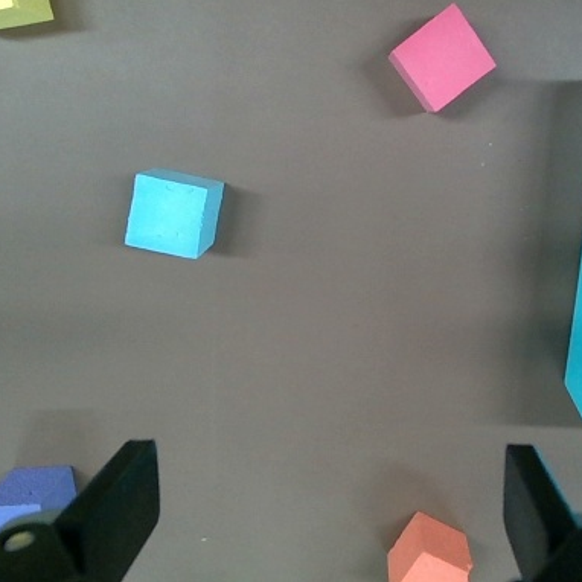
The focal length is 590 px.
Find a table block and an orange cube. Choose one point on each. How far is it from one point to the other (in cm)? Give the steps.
Table block: pixel (28, 491), depth ≈ 54.6 cm
Orange cube: pixel (430, 561), depth ≈ 54.0 cm
Gap across the image ≈ 38.0 cm
Depth gap = 54.6 - 54.0 = 0.6 cm
Distance = sqrt(gap across the image^2 + depth gap^2) = sqrt(38.0^2 + 0.6^2) = 38.0 cm
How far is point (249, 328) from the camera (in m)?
0.56
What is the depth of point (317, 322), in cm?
56.4
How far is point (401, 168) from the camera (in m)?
0.54
